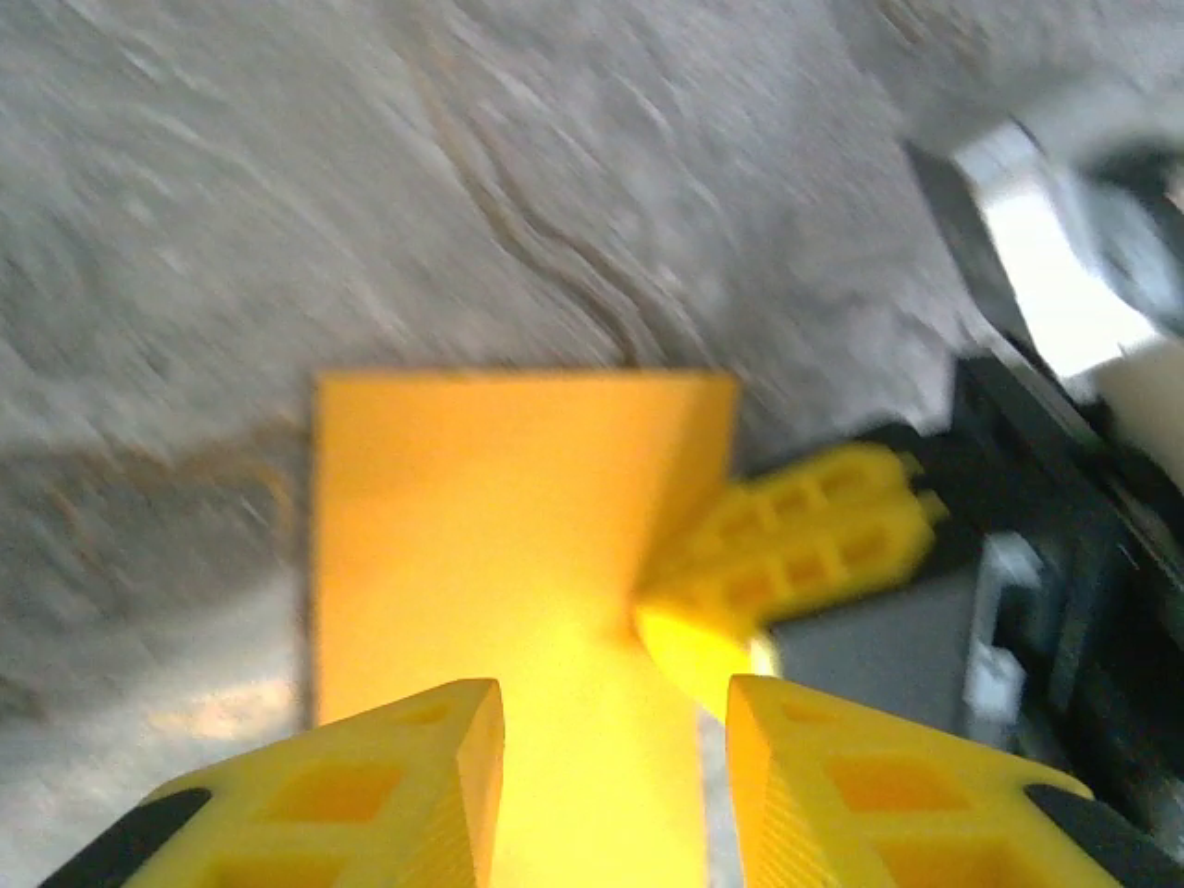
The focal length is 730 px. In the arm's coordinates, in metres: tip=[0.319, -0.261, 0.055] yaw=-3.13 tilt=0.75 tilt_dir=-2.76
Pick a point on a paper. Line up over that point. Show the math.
Paper: pixel (483, 520)
Where the gripper would land: (438, 605)
Error right in the picture ≈ 0.009 m
Error up in the picture ≈ 0.014 m
Picture right, in the arm's axes = (cos(yaw), sin(yaw)) = (cos(-3.13), sin(-3.13)) = (-1.000, -0.012)
Picture up, in the arm's axes = (-sin(yaw), cos(yaw)) = (0.012, -1.000)
Move = error right · picture right + error up · picture up = 0.009 · (-1.000, -0.012) + 0.014 · (0.012, -1.000) = (-0.009, -0.014) m
New position = tip + move = (0.319, -0.261) + (-0.009, -0.014) = (0.310, -0.275) m
Length of the move = √((-0.009)² + (-0.014)²) = 0.017 m
Already lined up (within 0.02 m)? 0.017 < 0.02, so yes
